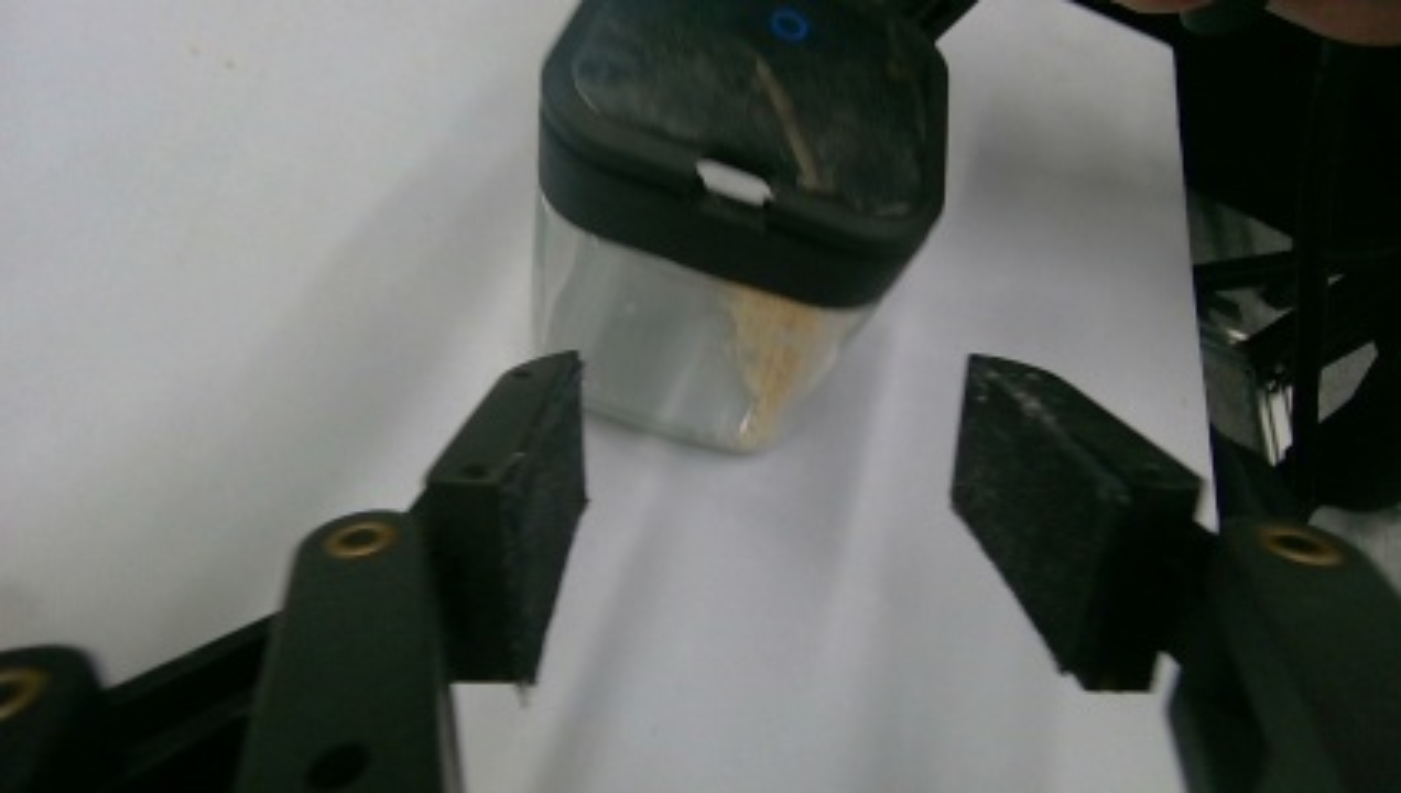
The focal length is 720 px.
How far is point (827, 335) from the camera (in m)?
0.142
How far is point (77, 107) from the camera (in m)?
0.199
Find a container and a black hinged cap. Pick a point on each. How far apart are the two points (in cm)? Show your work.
Container: pixel (745, 123), depth ~ 12.6 cm
Black hinged cap: pixel (791, 90), depth ~ 13.3 cm
Offset across the image ~ 1.3 cm
Depth offset = 13.3 - 12.6 = 0.7 cm
Total distance = sqrt(offset across the image**2 + depth offset**2) = sqrt(1.3**2 + 0.7**2) = 1.5 cm
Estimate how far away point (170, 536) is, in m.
0.150
